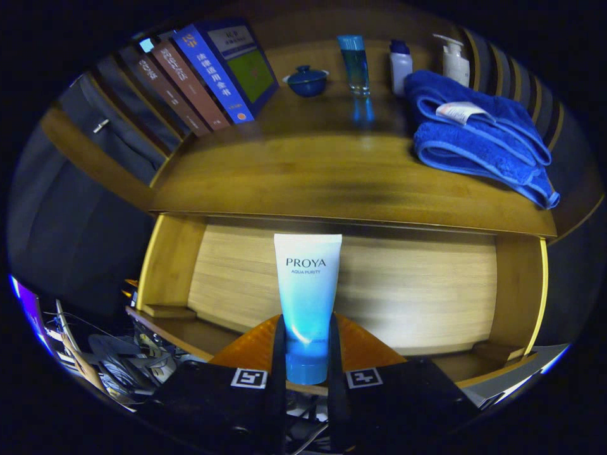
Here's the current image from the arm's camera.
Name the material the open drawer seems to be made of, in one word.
Wood

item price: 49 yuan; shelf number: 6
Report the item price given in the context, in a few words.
49 yuan

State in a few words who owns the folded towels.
Can't tell from the photo

Which sits further from the lens, the spot at pixel (309,114) or the spot at pixel (311,177)?
spot at pixel (309,114)

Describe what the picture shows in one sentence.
A gripper holds a white and blue PROYA tube over an open, empty wooden drawer, with books, a small lidded pot, bottles and folded blue towels on the surface above.

